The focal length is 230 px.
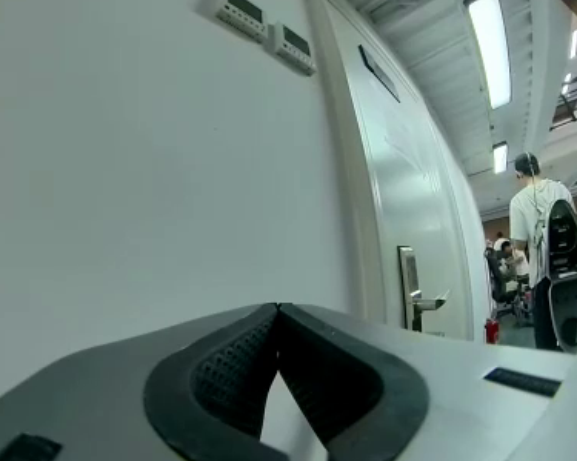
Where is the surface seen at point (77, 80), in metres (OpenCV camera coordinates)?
(-0.170, -0.114, 0.120)

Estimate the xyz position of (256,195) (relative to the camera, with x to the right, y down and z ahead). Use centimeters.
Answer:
(-3.3, -3.5, 23.6)

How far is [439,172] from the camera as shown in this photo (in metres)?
1.109

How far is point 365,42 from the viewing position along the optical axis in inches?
29.97

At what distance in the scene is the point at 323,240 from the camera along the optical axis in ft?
0.997

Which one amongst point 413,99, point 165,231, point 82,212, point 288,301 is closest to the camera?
point 82,212

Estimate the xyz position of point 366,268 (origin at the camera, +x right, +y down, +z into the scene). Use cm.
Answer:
(12.0, 5.9, 35.1)

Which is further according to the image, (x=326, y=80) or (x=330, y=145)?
(x=326, y=80)

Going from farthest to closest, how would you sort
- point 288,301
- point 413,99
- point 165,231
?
1. point 413,99
2. point 288,301
3. point 165,231

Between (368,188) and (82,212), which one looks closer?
(82,212)

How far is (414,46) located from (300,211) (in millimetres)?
2102

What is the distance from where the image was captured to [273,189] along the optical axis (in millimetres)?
254

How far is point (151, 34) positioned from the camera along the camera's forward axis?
0.165 meters

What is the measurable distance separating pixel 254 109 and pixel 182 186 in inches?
5.55

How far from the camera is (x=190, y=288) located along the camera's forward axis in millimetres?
174

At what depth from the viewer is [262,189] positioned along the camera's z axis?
242 mm

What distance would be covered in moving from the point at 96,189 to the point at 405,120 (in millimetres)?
1019

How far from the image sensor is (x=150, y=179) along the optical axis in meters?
0.161

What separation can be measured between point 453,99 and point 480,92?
342mm

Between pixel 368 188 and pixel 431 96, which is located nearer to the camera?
pixel 368 188

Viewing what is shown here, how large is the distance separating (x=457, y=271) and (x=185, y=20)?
1.331m

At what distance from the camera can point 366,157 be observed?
0.378 m

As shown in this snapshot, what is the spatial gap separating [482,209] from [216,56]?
6.149 m
